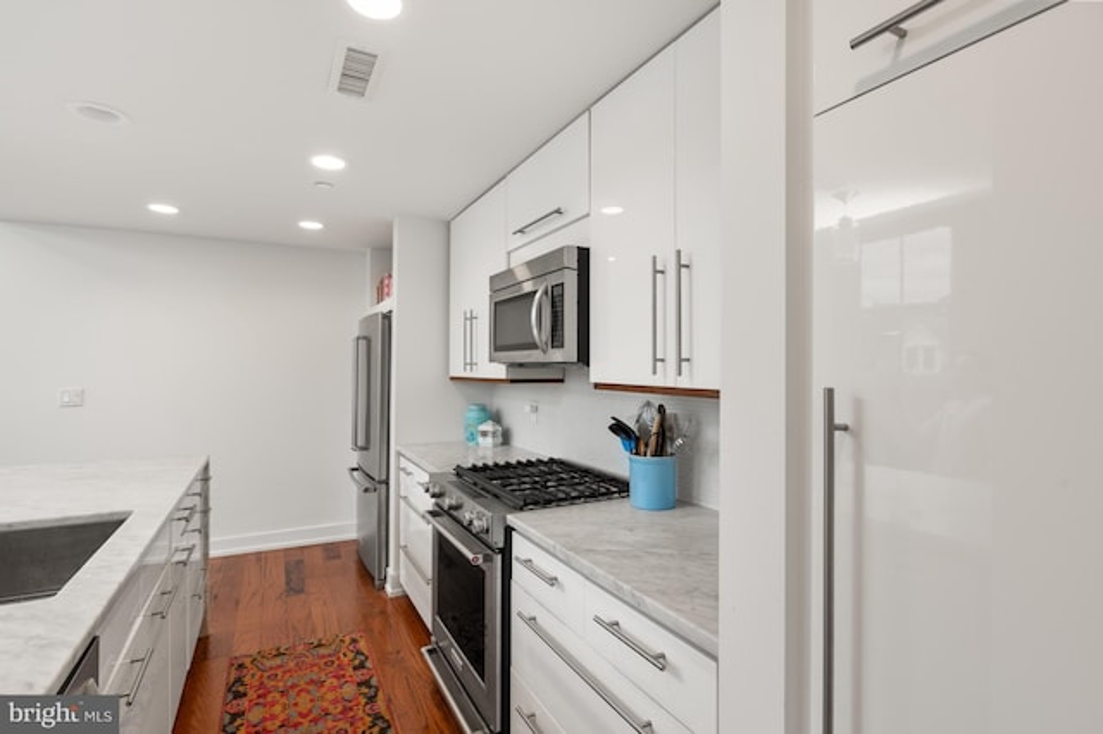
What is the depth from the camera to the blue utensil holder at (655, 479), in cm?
191.6
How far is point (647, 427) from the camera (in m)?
2.197
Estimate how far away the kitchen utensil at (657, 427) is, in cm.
196.8
